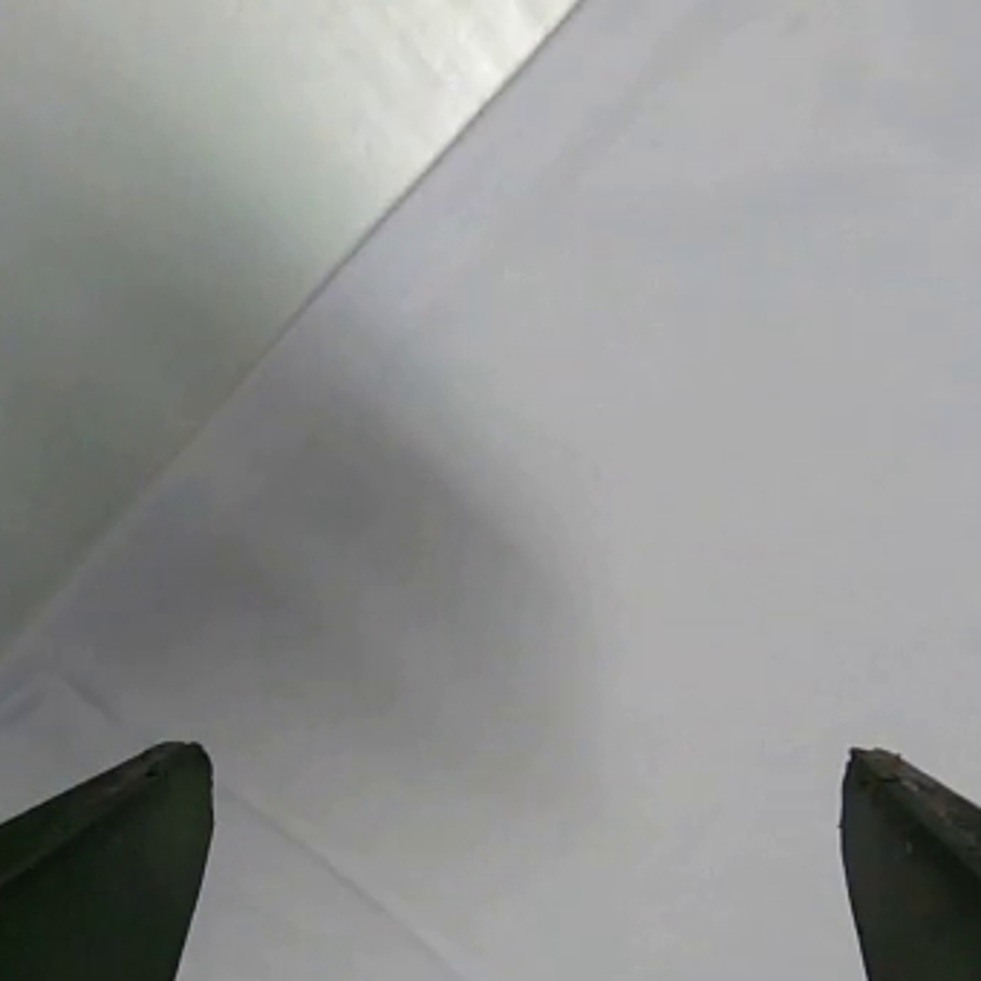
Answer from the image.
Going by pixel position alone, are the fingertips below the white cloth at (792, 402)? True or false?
True

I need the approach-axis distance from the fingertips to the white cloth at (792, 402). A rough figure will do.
About 120 mm

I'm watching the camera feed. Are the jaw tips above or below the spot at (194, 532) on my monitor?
Below

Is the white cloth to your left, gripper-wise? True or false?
False

